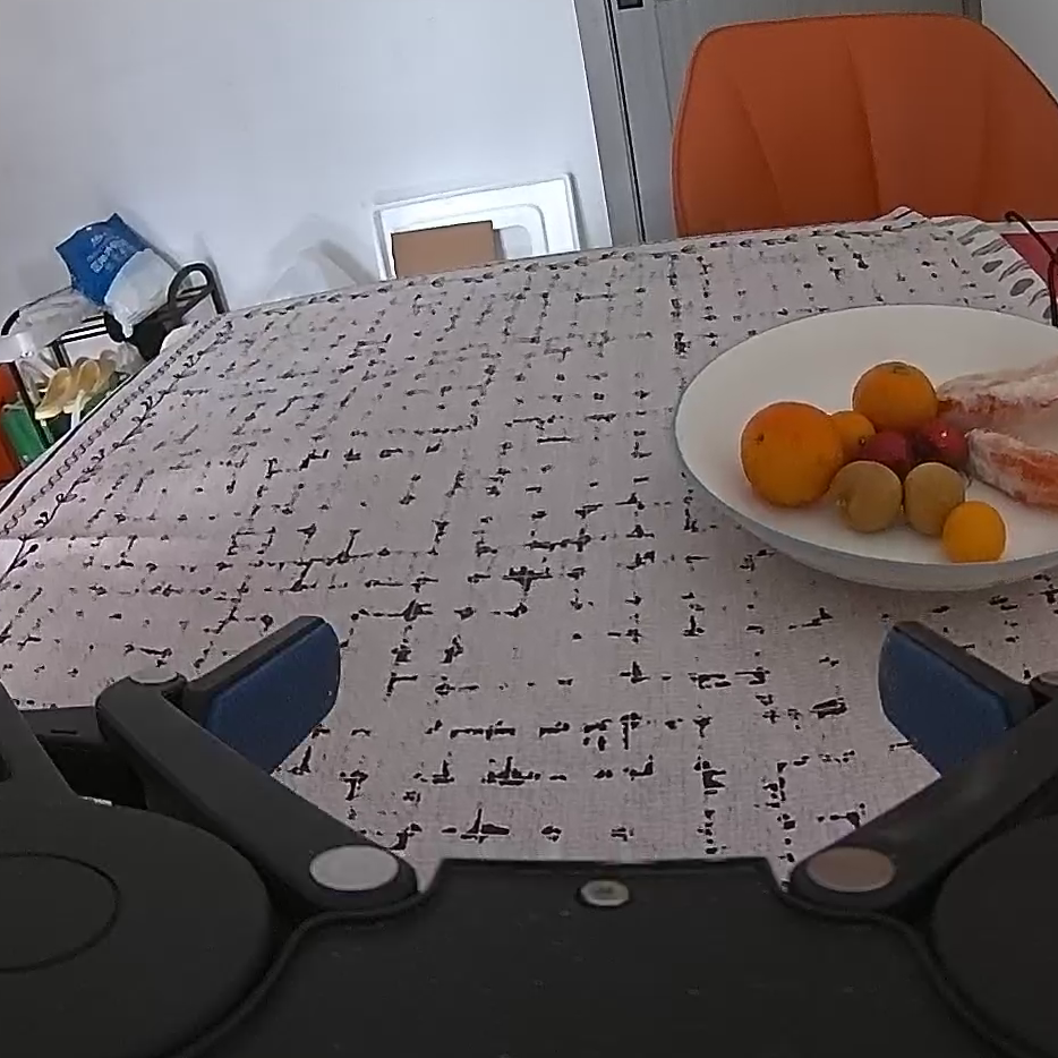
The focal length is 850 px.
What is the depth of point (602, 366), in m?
0.473
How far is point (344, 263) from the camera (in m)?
1.925
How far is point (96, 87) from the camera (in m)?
1.713
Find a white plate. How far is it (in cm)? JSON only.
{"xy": [817, 358], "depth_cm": 39.5}
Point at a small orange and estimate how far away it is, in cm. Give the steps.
Position in the image: (792, 450)
Edge pixels: (772, 405), (812, 503)
Size in pixels = √((812 − 772)² + (503 − 405)²) = 106 px
True size ≈ 4.1 cm
Depth = focal length × true size / size in pixels = 850 × 4.1 / 106 = 32.9 cm
